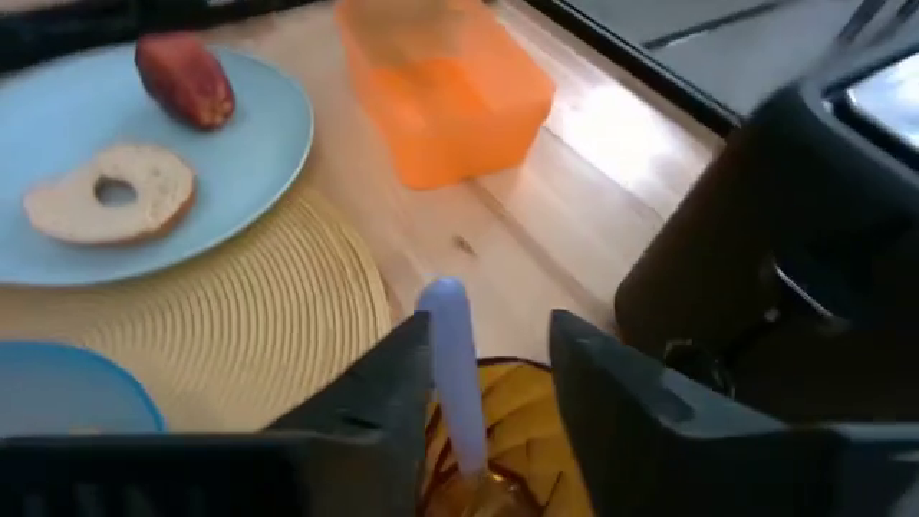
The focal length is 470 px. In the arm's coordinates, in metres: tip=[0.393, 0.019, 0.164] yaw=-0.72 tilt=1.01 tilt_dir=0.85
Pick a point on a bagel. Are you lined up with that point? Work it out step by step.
Bagel: at (68, 214)
Spot straight below the gripper: (475, 488)
Gap right in the image ≈ -0.267 m
Gap up in the image ≈ 0.156 m
Image right, in the arm's axes = (cos(yaw), sin(yaw)) = (cos(-0.72), sin(-0.72)) = (0.752, -0.659)
Image up, in the arm's axes = (-sin(yaw), cos(yaw)) = (0.659, 0.752)
Move = gap right · image right + gap up · image up = -0.267 · (0.752, -0.659) + 0.156 · (0.659, 0.752) = (-0.098, 0.293) m
Goal = tip + move = (0.393, 0.019) + (-0.098, 0.293) = (0.295, 0.312) m
Distance to move = √((-0.098)² + 0.293²) = 0.309 m
Lined up (within 0.02 m)? 0.309 ≥ 0.02, so no
